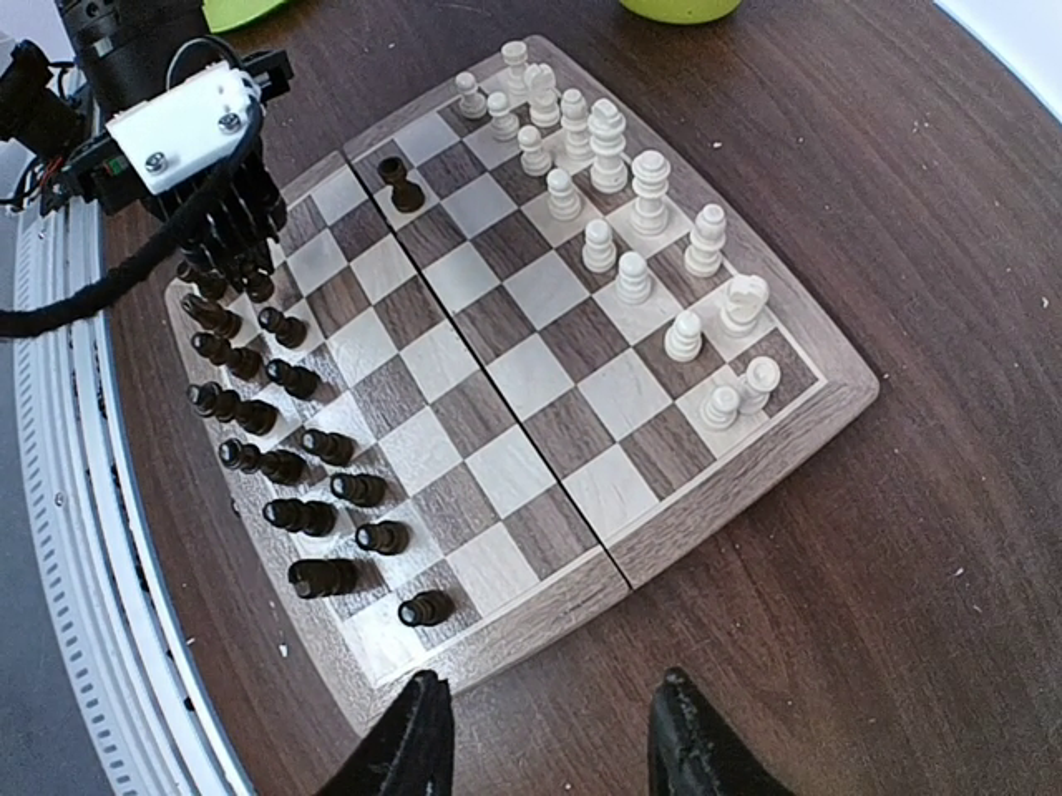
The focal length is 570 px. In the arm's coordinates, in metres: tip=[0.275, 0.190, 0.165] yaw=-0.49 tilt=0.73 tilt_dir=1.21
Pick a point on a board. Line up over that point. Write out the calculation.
Board: pixel (518, 405)
Where the gripper would land: (585, 624)
Gap right in the picture ≈ -0.026 m
Gap up in the picture ≈ 0.093 m
Picture right, in the arm's axes = (cos(yaw), sin(yaw)) = (cos(-0.49), sin(-0.49)) = (0.882, -0.471)
Picture up, in the arm's axes = (-sin(yaw), cos(yaw)) = (0.471, 0.882)
Move = gap right × picture right + gap up × picture up = -0.026 × (0.882, -0.471) + 0.093 × (0.471, 0.882) = (0.021, 0.094) m
Target = tip + move = (0.275, 0.190) + (0.021, 0.094) = (0.296, 0.284) m
Distance to move = √(0.021² + 0.094²) = 0.096 m
Lined up before the move (within 0.02 m)? 0.096 ≥ 0.02, so no
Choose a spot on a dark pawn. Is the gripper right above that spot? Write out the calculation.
Dark pawn: pixel (407, 194)
Where the gripper would land: (585, 624)
Gap right in the picture ≈ -0.082 m
Gap up in the picture ≈ 0.202 m
Picture right, in the arm's axes = (cos(yaw), sin(yaw)) = (cos(-0.49), sin(-0.49)) = (0.882, -0.471)
Picture up, in the arm's axes = (-sin(yaw), cos(yaw)) = (0.471, 0.882)
Move = gap right × picture right + gap up × picture up = -0.082 × (0.882, -0.471) + 0.202 × (0.471, 0.882) = (0.023, 0.217) m
Target = tip + move = (0.275, 0.190) + (0.023, 0.217) = (0.298, 0.407) m
Distance to move = √(0.023² + 0.217²) = 0.218 m
Lined up (within 0.02 m)? 0.218 ≥ 0.02, so no
